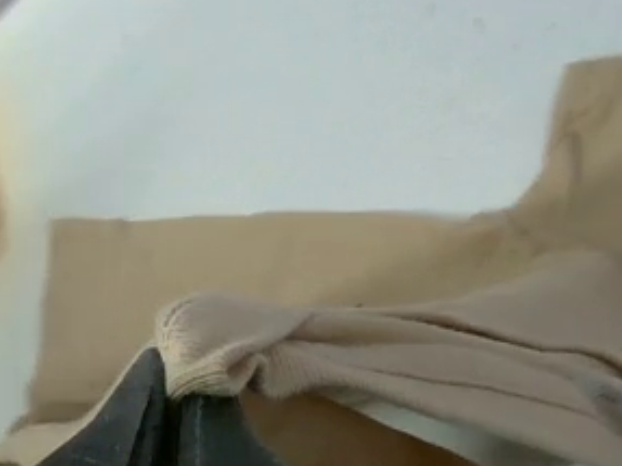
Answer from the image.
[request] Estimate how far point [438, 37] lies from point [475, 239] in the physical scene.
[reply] 0.134 meters
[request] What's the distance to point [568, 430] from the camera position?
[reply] 0.343 meters
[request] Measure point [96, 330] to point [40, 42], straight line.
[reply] 0.299 meters
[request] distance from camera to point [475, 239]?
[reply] 0.493 meters
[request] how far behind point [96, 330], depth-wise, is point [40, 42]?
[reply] 0.126 meters
